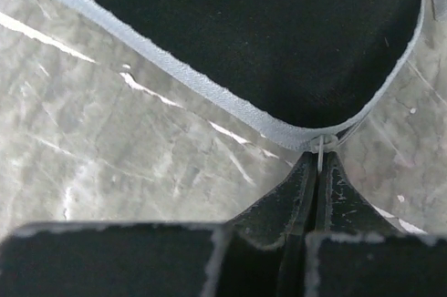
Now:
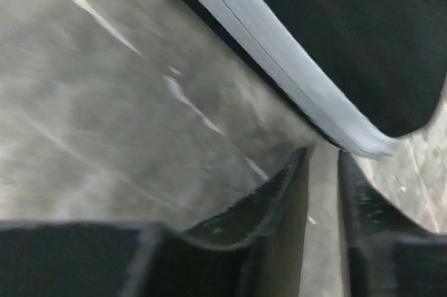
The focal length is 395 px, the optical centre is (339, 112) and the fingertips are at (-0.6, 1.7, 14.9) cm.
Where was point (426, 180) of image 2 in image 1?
out of view
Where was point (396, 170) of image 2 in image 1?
[397, 91]
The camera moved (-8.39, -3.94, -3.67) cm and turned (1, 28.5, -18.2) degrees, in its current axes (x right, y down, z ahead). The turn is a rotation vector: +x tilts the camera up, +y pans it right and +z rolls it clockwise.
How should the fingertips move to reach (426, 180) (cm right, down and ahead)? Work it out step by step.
Match in image 1: out of view, so can't triangulate
Depth ≈ 20.6 cm
Right of the camera = (x - centre x) × depth / focal length = (426 - 339) × 20.6 / 395 = 4.5 cm
Down from the camera = (y - centre y) × depth / focal length = (180 - 112) × 20.6 / 395 = 3.5 cm
Offset = (right, down, depth) - fingertips = (4.5, 3.5, 20.6) - (-0.6, 1.7, 14.9) = (5.1, 1.8, 5.7) cm
Between the fingers? no
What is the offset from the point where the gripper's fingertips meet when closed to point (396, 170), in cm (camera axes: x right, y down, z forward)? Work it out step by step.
Match in image 1: (397, 91)
Lens distortion: small
Corrected for the turn = (397, 91) rotated by (-1, -28.5, 18.2) degrees = (201, 85)
Shift in x = 201 - 396 = -195 px
Pixels from centre = 201 - 339 = -138 px
Depth = (focal length × move right - pixels from centre × move ahead) / shift = (395 × (-8.39) - (-138) × (-3.67)) / (-195) = (-3314.05 - 506.46) / (-195) = -3820.51 / (-195) = 19.6 cm
Right of the camera = (x - centre x) × depth / focal length = (396 - 339) × 19.6 / 395 = 2.8 cm
Down from the camera = (y - centre y) × depth / focal length = (170 - 112) × 19.6 / 395 = 2.9 cm
Offset = (right, down, depth) - fingertips = (2.8, 2.9, 19.6) - (-0.6, 1.7, 14.9) = (3.4, 1.2, 4.7) cm
Between the fingers? no
